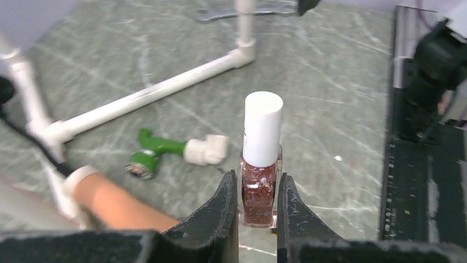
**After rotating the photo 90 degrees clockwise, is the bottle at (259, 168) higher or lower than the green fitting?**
Lower.

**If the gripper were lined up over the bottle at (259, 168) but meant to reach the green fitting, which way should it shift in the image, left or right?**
Left.

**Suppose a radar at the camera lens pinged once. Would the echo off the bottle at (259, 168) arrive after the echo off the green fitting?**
No.

